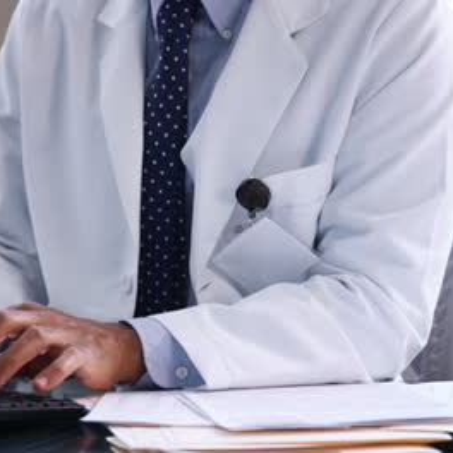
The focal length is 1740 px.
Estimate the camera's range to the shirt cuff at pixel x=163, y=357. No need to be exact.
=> Looks like 193 centimetres.
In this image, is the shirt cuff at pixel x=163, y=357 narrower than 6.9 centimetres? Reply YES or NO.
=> NO
